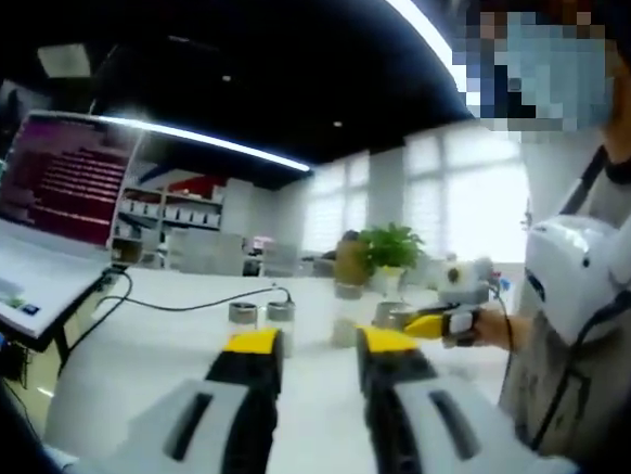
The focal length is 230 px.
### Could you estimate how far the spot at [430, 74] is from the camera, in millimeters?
About 1801 mm.

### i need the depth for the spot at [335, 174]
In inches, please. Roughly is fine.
166 in from the camera.

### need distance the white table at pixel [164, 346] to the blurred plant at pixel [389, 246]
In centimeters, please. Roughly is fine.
Somewhere around 107 cm.

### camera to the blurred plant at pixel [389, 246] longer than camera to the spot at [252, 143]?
No

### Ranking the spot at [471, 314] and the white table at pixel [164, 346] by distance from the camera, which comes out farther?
The white table at pixel [164, 346] sits farther back.

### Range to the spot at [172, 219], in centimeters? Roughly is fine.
Depth: 428 cm.

